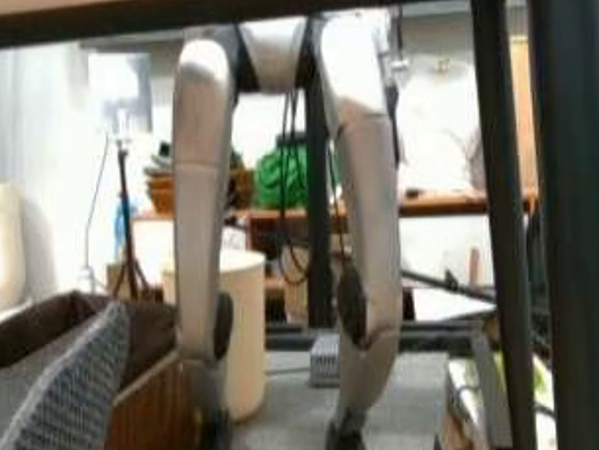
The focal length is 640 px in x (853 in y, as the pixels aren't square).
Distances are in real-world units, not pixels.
**How far are the point at (590, 443) and the point at (42, 77) from each other? Round it.**
2.9 metres.

**Which is nearer to the camera, would you say: the point at (435, 173) or the point at (203, 132)?**
The point at (203, 132).

**I need the actual distance from the point at (28, 340) to the point at (490, 407), not the on-screen one. Round it.**
1.0 metres.

**Does the camera see the point at (42, 77) at a greater distance than the point at (28, 340)? True or false?**
True.

**Is it more than 1 metre from the camera to the point at (65, 160)? True or false?**
True.

**I'd like the distance from the camera to the point at (490, 407). Round it.**
1.4 metres.

